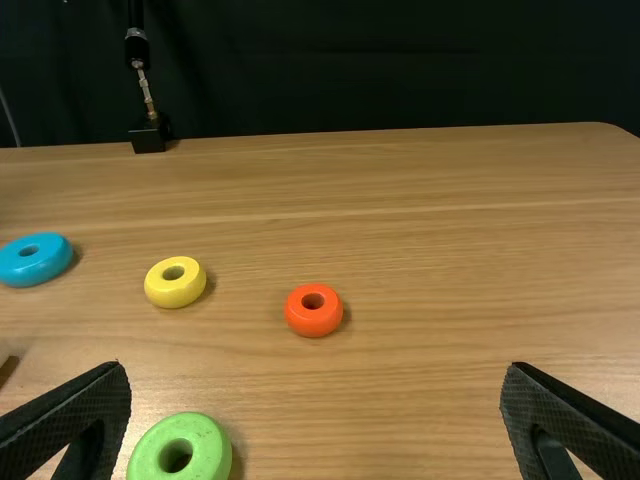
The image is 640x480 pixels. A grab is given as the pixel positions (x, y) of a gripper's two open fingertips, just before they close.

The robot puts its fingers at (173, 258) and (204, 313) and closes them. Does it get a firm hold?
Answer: Yes

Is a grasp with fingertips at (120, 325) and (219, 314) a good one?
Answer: No

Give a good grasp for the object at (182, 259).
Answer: [[135, 303], [218, 274]]

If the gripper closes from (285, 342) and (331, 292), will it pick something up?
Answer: Yes

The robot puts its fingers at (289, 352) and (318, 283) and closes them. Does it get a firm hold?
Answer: Yes

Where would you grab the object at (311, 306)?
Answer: [[271, 319], [357, 314]]

